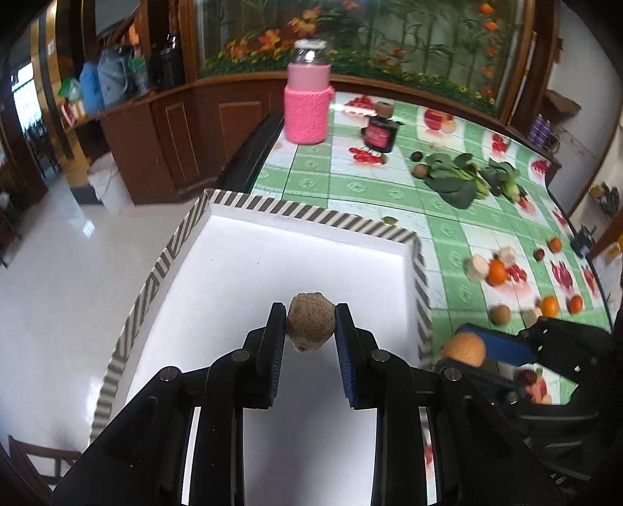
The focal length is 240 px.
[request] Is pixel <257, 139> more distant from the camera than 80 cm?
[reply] No
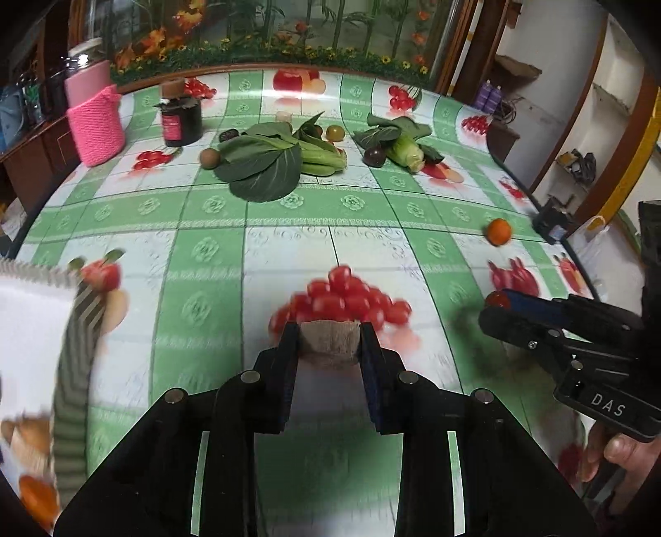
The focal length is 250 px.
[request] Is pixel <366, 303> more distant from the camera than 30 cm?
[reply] No
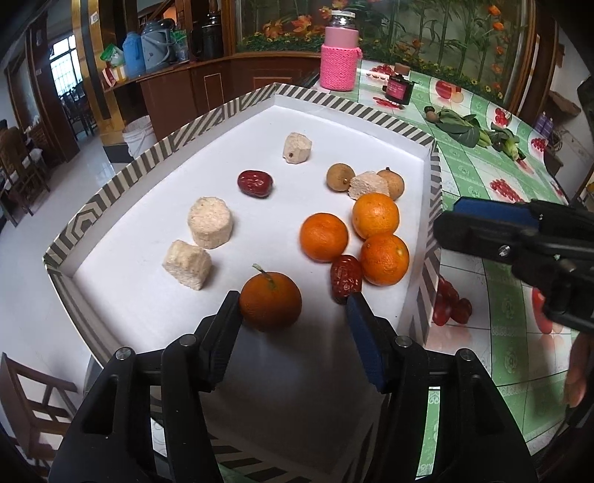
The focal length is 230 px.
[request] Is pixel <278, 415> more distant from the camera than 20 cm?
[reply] No
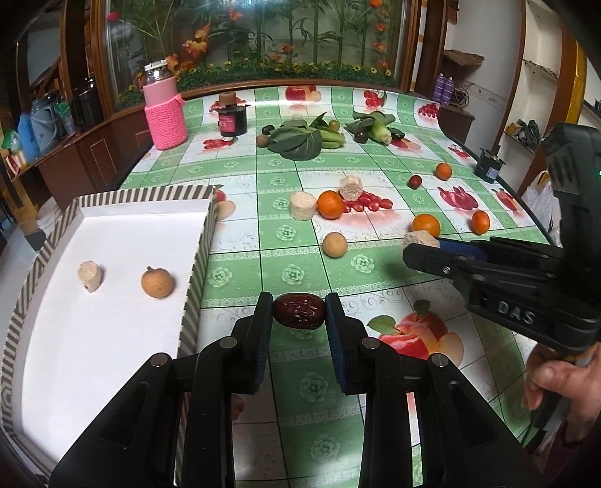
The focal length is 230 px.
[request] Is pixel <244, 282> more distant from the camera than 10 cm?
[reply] Yes
